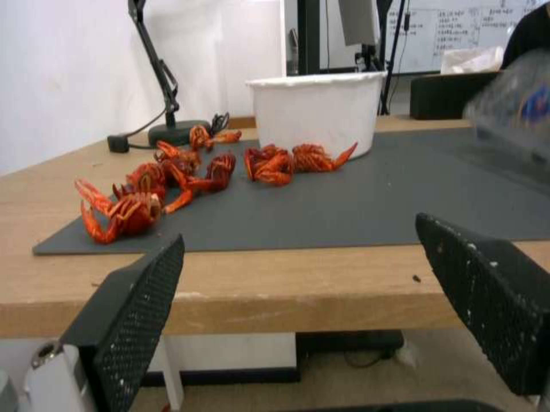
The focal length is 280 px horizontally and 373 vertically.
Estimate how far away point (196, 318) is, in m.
0.186
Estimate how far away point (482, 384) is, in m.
1.060
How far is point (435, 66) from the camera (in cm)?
238.1
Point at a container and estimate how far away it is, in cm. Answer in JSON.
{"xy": [327, 110], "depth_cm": 36.9}
